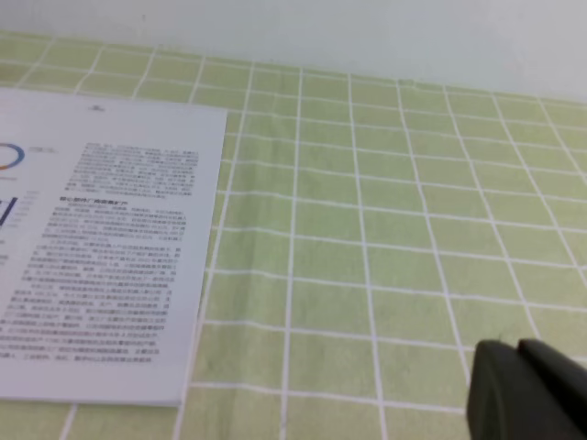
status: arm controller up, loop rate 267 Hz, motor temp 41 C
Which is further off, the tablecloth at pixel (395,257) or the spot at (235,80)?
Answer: Out of the tablecloth at pixel (395,257) and the spot at (235,80), the one further from the camera is the spot at (235,80).
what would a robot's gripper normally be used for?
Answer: It's used to grasp and move objects.
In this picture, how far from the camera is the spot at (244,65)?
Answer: The spot at (244,65) lies at roughly 0.548 meters from the camera.
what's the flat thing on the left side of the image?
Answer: a printed sheet of paper
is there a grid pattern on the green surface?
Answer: yes, pale grid lines
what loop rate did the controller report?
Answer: 267 Hz
